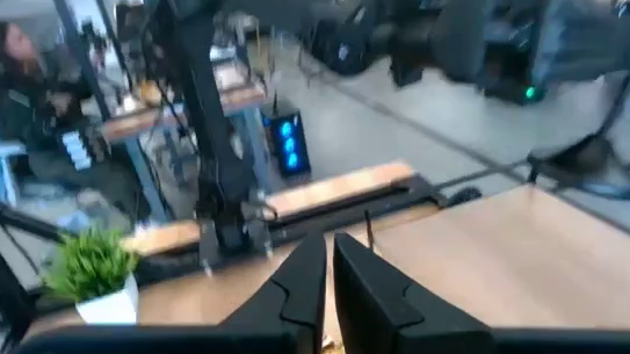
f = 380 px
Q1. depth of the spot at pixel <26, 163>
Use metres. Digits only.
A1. 2.04

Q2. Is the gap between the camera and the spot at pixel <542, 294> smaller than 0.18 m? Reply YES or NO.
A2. NO

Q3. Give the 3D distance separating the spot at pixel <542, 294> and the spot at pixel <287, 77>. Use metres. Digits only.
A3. 4.86

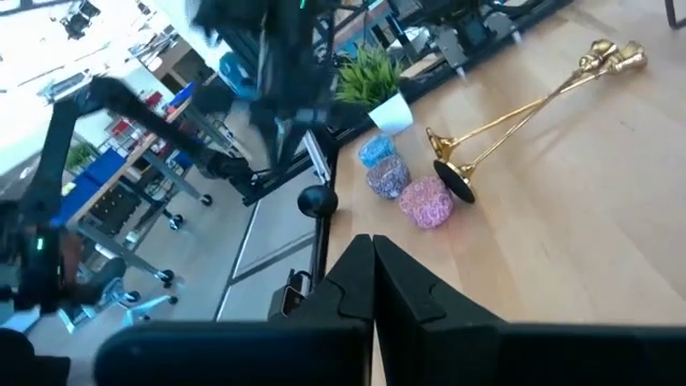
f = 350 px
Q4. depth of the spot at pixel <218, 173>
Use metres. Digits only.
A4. 0.83

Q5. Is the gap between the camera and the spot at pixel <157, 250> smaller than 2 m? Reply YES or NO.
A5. NO

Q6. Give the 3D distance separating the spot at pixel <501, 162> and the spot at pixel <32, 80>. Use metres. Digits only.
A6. 5.55

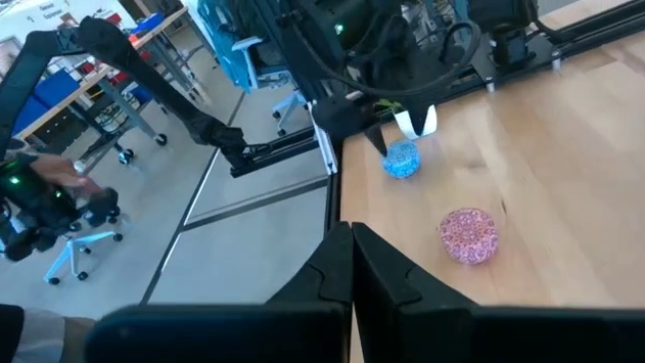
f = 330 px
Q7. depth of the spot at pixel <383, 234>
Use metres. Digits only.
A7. 0.49

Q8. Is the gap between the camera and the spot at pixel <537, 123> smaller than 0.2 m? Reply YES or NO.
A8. NO

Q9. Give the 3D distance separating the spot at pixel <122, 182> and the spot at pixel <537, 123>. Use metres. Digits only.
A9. 4.20

